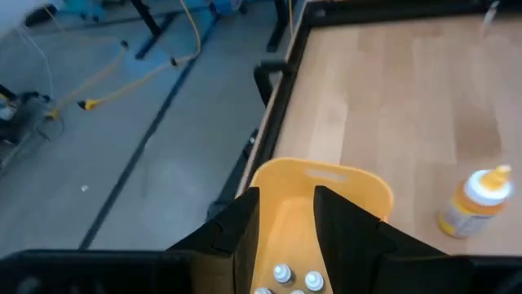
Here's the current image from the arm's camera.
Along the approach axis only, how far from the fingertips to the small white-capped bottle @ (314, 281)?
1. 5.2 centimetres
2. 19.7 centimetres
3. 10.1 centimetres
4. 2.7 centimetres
3
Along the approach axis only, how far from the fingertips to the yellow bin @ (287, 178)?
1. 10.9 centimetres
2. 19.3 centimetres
2
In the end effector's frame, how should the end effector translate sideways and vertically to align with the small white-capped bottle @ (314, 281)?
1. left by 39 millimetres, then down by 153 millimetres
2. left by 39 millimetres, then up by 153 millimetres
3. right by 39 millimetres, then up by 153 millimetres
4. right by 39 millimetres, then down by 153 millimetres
4
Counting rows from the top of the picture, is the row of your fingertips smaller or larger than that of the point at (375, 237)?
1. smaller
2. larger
1
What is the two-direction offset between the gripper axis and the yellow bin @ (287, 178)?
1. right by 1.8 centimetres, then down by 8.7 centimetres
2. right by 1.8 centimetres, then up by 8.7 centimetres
1
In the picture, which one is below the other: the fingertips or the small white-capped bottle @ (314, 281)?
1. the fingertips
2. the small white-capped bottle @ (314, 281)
2
